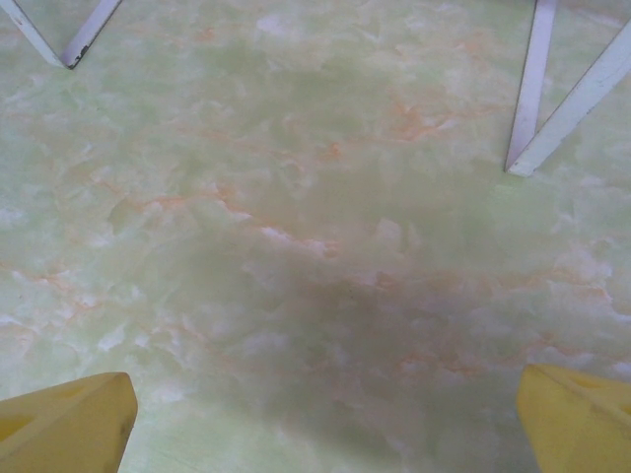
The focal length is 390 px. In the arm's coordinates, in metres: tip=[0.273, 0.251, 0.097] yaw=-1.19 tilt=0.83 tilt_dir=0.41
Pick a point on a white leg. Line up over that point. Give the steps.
White leg: pixel (612, 66)
Where the gripper would land: (332, 392)
Error right in the image ≈ 0.104 m
Error up in the image ≈ 0.103 m
Image right, in the arm's axes = (cos(yaw), sin(yaw)) = (cos(-1.19), sin(-1.19)) = (0.372, -0.928)
Image up, in the arm's axes = (-sin(yaw), cos(yaw)) = (0.928, 0.372)
Move = error right × image right + error up × image up = 0.104 × (0.372, -0.928) + 0.103 × (0.928, 0.372) = (0.134, -0.058) m
Goal = tip + move = (0.273, 0.251) + (0.134, -0.058) = (0.407, 0.193) m
Length of the move = √(0.134² + (-0.058)²) = 0.146 m
Lined up already (within 0.02 m)? 0.146 ≥ 0.02, so no
